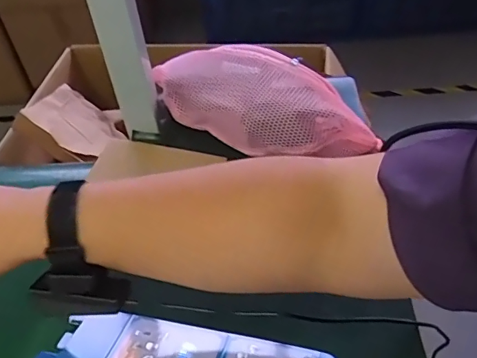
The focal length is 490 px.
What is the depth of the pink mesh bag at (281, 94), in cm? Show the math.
Edges: (153, 69), (381, 144)
Physical size ~ 28.9 cm
Size in pixels = sqrt((381 - 153)**2 + (144 - 69)**2) = 240 px
Depth = focal length * physical size / size in pixels = 490 * 28.9 / 240 = 59.0 cm
